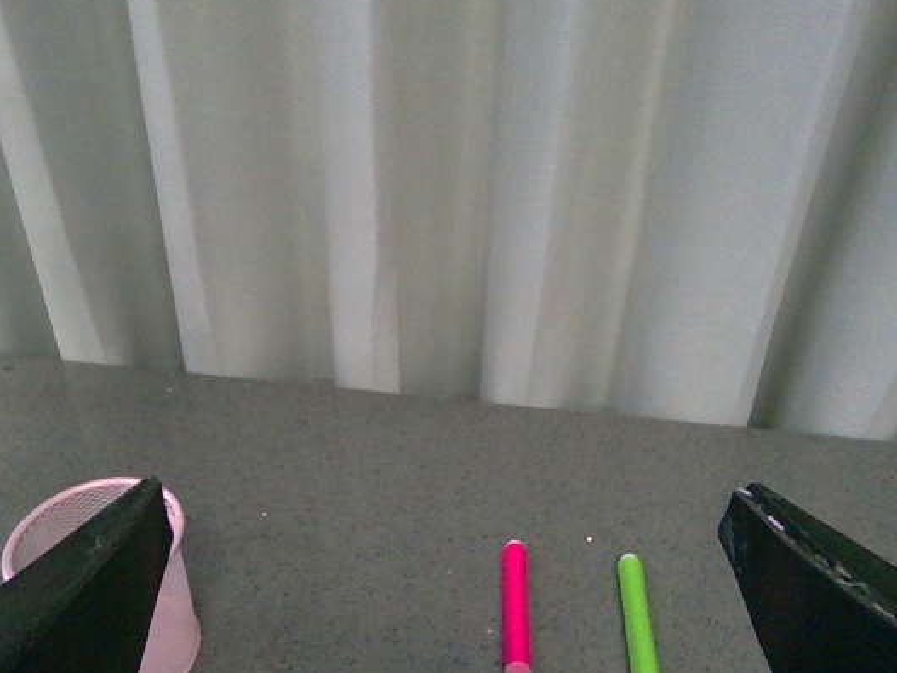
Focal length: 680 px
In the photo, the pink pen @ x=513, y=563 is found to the right of the gripper.
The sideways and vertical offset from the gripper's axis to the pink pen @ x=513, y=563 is 0.081 meters to the right and 0.281 meters down.
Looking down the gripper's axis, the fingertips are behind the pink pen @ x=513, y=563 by 0.246 meters.
